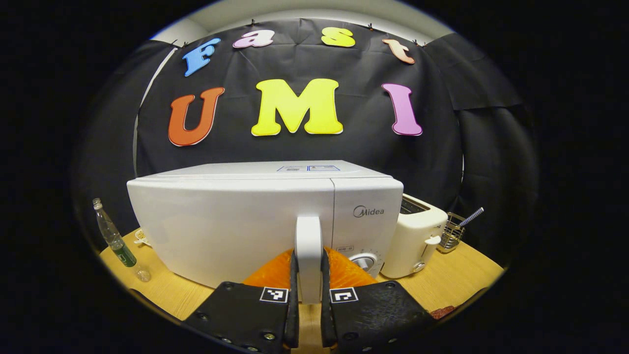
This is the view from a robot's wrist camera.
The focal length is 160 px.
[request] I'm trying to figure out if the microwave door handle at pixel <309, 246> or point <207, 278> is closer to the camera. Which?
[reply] microwave door handle at pixel <309, 246>
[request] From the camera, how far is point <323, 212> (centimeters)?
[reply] 13.6
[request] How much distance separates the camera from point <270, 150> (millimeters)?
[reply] 548
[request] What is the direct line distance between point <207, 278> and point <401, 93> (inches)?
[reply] 36.2
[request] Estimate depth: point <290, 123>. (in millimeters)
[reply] 542
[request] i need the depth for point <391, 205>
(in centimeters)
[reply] 14.0
